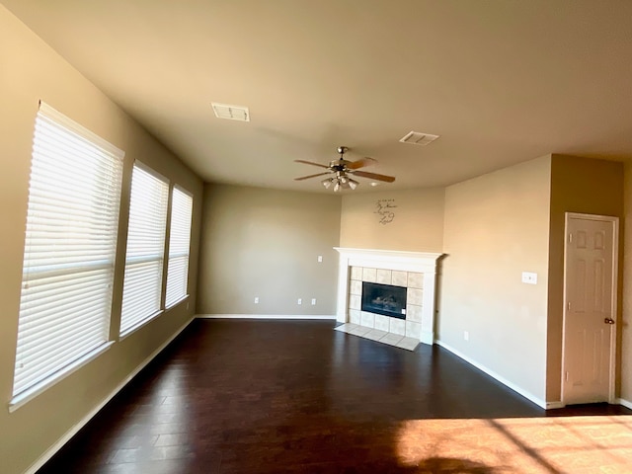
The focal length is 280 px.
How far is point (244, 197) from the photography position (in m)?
5.70

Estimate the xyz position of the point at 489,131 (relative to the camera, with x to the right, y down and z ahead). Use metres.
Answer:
(1.60, -0.97, 2.54)

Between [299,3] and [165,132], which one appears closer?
[299,3]

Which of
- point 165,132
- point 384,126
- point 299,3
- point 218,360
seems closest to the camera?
point 299,3

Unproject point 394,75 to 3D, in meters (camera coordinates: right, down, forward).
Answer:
(0.51, -1.05, 1.79)

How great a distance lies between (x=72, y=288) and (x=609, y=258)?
206 inches

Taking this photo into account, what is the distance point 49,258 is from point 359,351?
376 cm

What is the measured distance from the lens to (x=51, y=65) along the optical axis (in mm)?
1746

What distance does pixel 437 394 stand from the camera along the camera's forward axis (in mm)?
3041

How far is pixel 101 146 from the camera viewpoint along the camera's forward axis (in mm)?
2260

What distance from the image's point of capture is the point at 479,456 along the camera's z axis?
2.11 metres

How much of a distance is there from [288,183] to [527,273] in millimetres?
3823

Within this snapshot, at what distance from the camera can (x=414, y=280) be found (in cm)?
497

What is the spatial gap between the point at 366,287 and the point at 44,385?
468 cm

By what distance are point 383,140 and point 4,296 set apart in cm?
309

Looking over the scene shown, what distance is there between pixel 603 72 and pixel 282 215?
15.9 ft

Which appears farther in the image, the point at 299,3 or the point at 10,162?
the point at 10,162

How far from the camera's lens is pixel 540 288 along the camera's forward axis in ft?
9.91

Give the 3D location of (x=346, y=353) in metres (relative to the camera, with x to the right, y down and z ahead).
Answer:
(0.45, 1.72, 4.09)

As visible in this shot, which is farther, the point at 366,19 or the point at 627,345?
the point at 627,345

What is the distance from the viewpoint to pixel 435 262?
4.77 m

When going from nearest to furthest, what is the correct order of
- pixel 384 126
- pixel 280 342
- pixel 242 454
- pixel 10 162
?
1. pixel 10 162
2. pixel 242 454
3. pixel 384 126
4. pixel 280 342

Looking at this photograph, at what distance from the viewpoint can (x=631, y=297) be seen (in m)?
3.04
